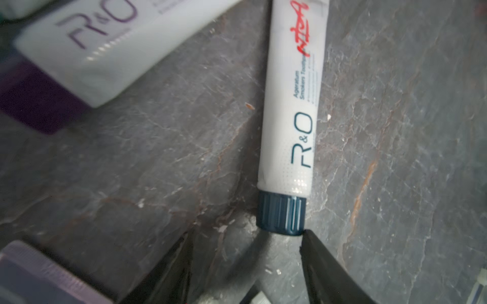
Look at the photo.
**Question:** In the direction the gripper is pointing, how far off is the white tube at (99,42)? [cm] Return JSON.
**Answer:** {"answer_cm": 1.9}

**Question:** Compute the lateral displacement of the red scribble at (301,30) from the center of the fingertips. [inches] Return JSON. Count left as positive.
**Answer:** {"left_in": -1.4}

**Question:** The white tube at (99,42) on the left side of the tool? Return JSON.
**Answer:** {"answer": true}

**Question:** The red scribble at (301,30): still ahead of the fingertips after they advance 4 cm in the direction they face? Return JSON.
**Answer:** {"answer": true}

